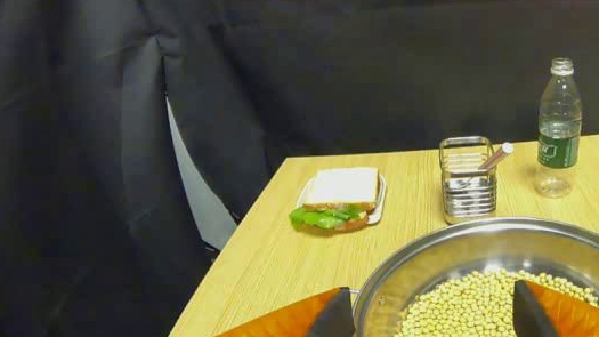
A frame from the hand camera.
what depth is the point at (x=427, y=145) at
Roughly 0.747 metres from the viewpoint.
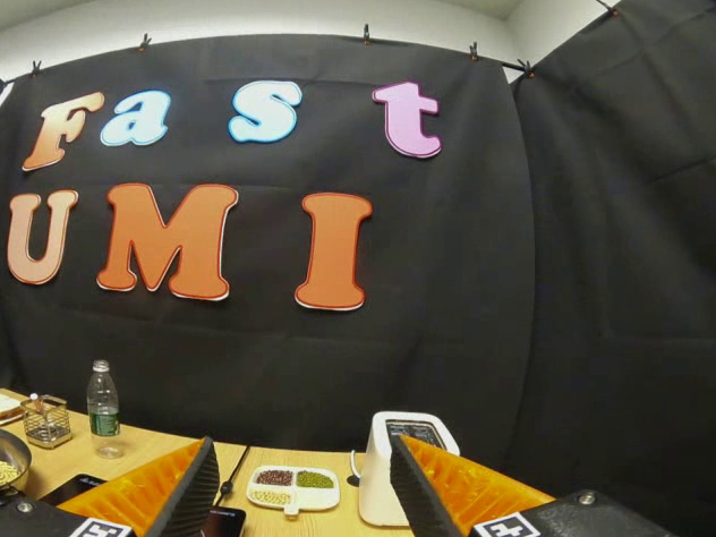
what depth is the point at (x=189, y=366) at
Roughly 0.711 metres from the viewpoint.
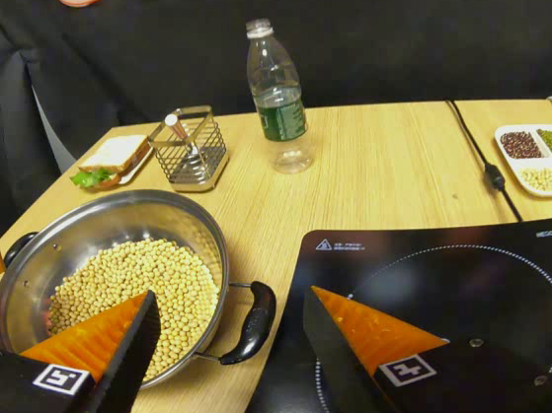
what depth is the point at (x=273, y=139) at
Roughly 0.406 metres from the viewpoint.
